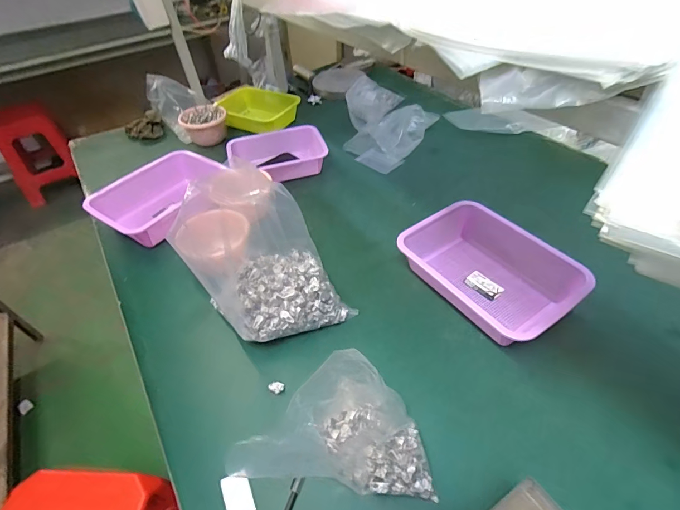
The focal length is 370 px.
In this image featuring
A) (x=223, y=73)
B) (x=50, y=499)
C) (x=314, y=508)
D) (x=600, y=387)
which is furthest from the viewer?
(x=223, y=73)

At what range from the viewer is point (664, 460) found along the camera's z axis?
0.503m

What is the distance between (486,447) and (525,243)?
0.379 metres

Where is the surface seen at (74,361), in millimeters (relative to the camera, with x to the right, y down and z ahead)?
(-1078, 433, 1491)

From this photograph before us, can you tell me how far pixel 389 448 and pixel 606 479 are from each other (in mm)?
293

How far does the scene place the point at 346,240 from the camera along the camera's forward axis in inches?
33.00

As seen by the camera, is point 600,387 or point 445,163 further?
point 445,163

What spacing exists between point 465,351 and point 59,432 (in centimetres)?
156.9

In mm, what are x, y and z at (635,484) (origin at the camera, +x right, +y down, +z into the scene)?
(393, 305, 489)

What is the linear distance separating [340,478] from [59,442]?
1435 millimetres

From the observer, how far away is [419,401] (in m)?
0.579

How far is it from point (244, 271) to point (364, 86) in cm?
87.2

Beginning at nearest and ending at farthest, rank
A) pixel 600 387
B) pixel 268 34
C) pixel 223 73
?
1. pixel 600 387
2. pixel 268 34
3. pixel 223 73

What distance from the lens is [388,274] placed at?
2.510 feet

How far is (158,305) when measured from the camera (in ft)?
2.421

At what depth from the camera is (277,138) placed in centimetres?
106.1

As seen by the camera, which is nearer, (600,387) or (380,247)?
(600,387)

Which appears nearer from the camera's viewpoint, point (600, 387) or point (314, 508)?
point (314, 508)

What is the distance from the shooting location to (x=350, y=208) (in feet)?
3.038

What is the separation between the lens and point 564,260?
0.650 m

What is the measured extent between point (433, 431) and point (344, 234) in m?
0.455

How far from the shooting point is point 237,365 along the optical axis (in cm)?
63.8

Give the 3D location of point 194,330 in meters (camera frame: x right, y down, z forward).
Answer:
(-0.281, 0.146, 0.711)
